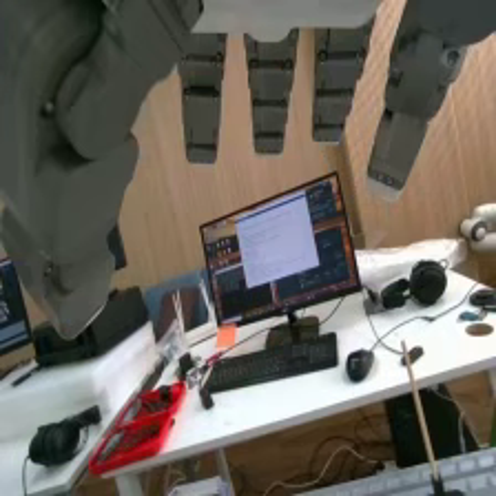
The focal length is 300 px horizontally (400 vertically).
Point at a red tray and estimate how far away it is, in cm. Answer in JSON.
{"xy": [145, 424], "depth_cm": 88.9}
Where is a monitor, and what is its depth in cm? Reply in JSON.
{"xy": [288, 251], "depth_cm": 108.6}
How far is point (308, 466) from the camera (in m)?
1.560
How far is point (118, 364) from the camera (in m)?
1.158
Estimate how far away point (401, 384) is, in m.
0.708
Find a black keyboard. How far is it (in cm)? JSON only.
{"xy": [288, 359], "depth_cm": 94.5}
